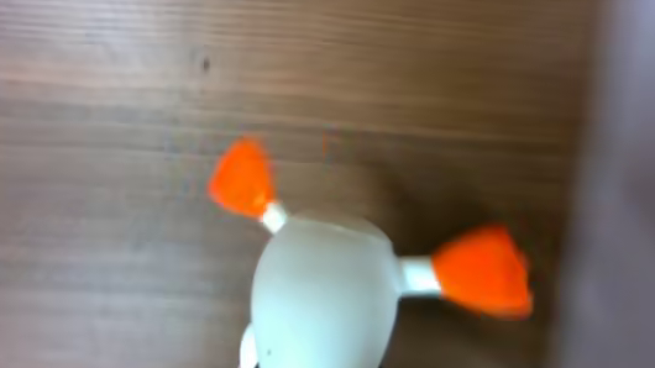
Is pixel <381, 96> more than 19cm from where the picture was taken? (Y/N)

N

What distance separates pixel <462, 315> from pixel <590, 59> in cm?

The direct distance between pixel <462, 315> and pixel <590, 59> works out to 11.1cm.

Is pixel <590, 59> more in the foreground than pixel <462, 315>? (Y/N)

Y

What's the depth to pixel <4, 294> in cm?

From the viewpoint of this photo, pixel <4, 294> is 17.4cm away.

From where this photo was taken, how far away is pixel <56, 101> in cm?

The camera is separated from pixel <56, 101> by 15.2cm.

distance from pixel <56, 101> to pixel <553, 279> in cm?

The actual distance between pixel <56, 101> and pixel <553, 279> is close to 21.0cm.

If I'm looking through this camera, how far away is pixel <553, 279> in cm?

The depth of pixel <553, 279> is 16.6cm.

